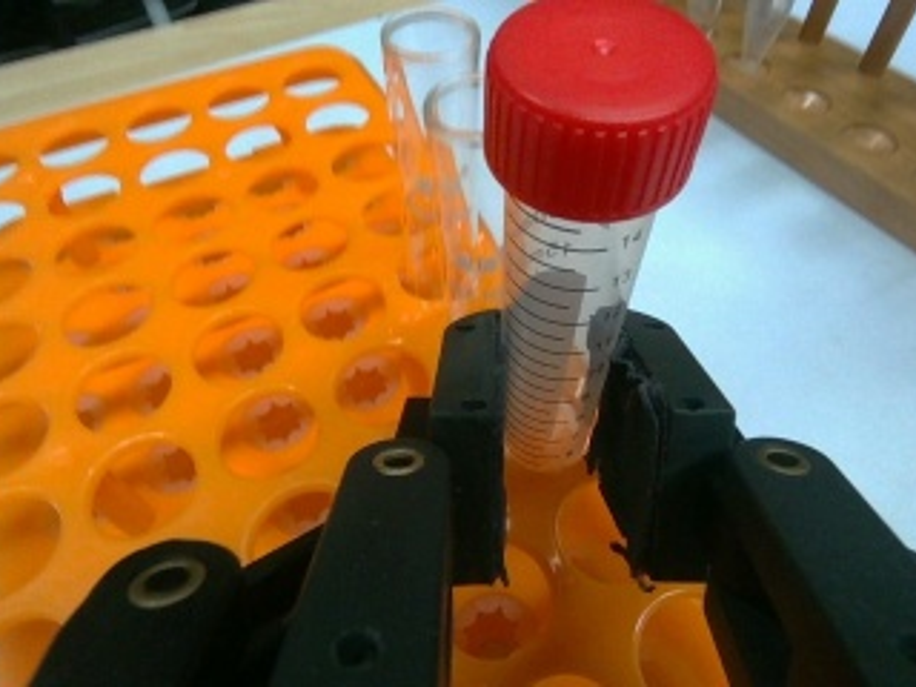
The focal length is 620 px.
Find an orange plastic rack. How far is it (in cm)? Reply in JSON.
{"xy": [173, 336], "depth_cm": 12.8}
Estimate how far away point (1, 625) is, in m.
0.094
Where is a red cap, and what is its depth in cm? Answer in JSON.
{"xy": [602, 78], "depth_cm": 4.6}
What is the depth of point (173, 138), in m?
0.171
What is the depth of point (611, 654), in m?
0.090
